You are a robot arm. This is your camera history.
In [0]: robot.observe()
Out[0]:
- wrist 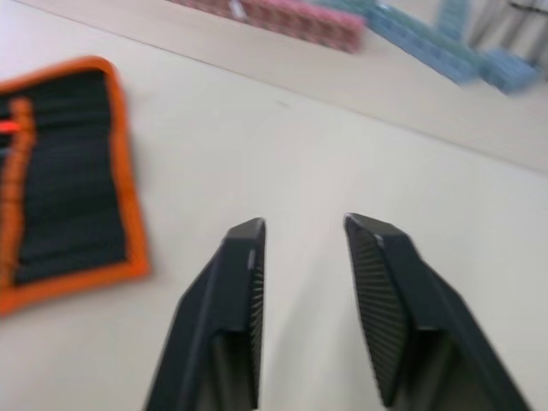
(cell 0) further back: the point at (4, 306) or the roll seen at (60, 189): The roll seen at (60, 189).
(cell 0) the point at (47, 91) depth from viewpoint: 237mm.
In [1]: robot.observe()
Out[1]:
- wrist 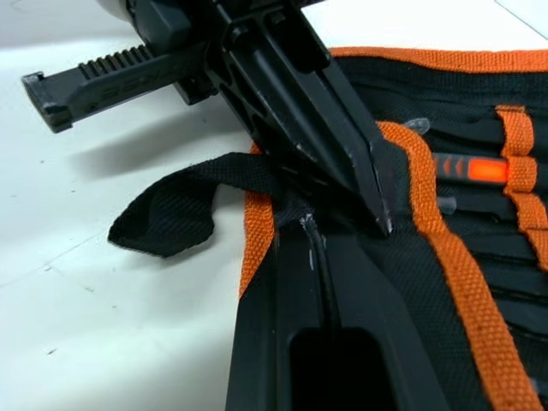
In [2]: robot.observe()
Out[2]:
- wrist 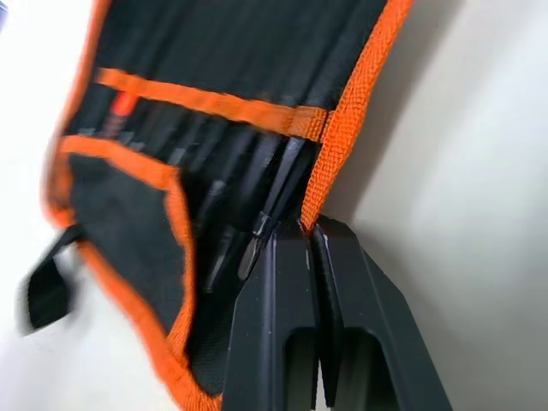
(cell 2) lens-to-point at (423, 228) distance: 83mm.
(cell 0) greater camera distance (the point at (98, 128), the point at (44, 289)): The point at (98, 128).
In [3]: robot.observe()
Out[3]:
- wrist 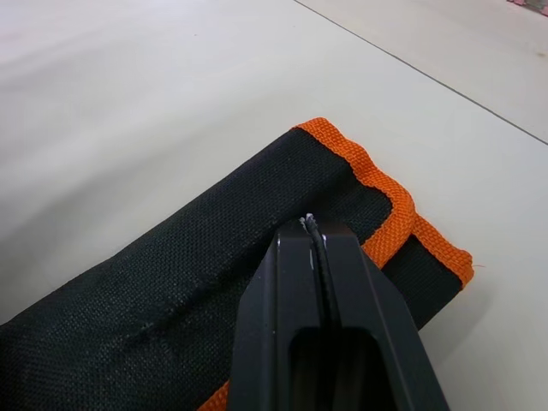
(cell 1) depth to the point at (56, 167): 111mm.
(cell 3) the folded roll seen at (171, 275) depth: 93mm.
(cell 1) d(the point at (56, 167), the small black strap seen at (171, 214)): 47mm.
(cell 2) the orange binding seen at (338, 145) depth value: 88mm.
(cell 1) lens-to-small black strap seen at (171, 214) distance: 99mm.
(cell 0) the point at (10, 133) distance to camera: 215mm.
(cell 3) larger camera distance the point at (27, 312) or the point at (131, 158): The point at (131, 158).
